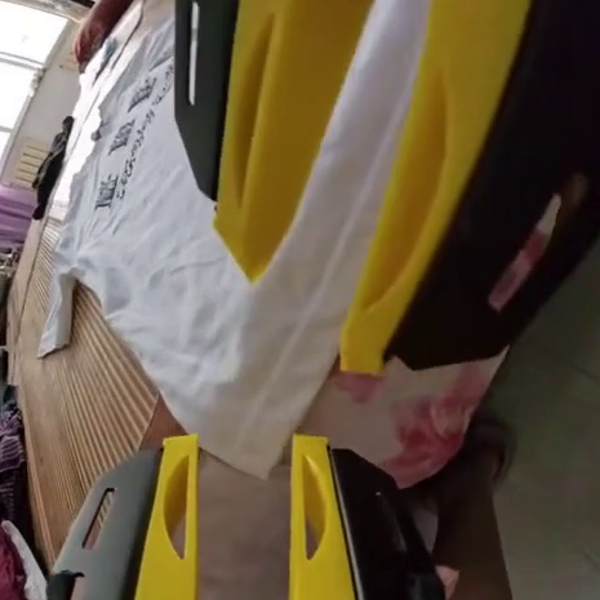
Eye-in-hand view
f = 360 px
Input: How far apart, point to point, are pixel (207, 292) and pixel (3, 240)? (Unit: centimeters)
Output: Approx. 545.9 cm
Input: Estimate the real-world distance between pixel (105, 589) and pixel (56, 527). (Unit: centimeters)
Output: Approx. 69.0 cm
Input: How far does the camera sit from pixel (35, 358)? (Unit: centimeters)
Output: Approx. 88.9 cm
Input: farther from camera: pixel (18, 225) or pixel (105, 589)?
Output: Pixel (18, 225)
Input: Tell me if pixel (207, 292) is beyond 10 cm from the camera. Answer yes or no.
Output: Yes
